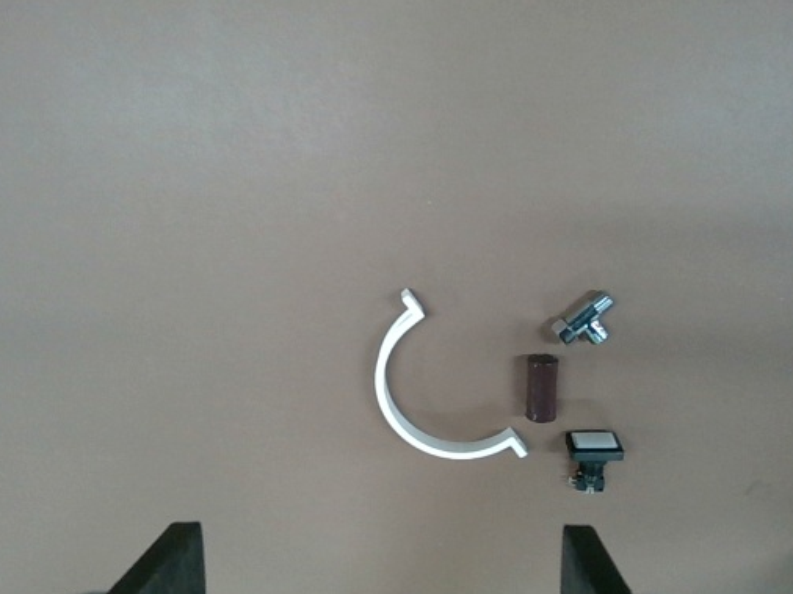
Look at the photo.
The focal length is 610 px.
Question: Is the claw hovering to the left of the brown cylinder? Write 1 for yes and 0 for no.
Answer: 1

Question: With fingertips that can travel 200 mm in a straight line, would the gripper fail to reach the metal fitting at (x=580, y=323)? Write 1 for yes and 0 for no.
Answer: 1

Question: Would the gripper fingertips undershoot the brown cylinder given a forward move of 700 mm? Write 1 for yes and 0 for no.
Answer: 0

